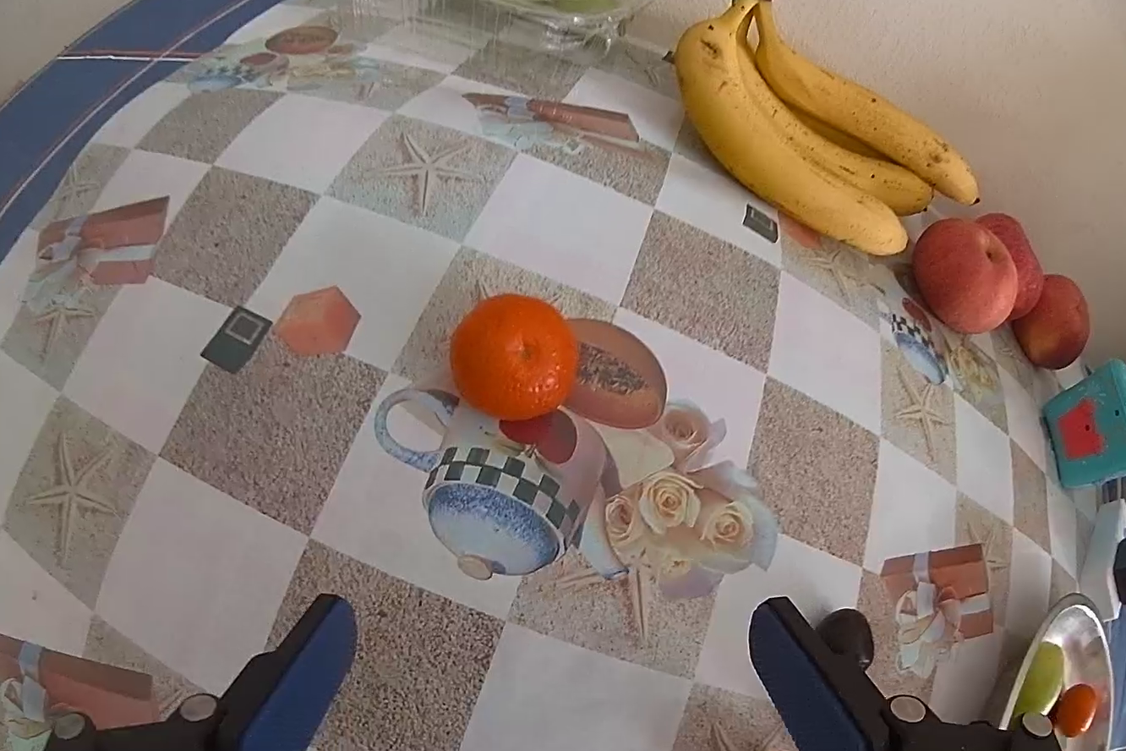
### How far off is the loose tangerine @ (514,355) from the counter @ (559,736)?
11.4 centimetres.

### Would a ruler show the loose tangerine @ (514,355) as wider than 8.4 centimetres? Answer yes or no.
No.

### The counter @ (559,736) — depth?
14.1 centimetres.

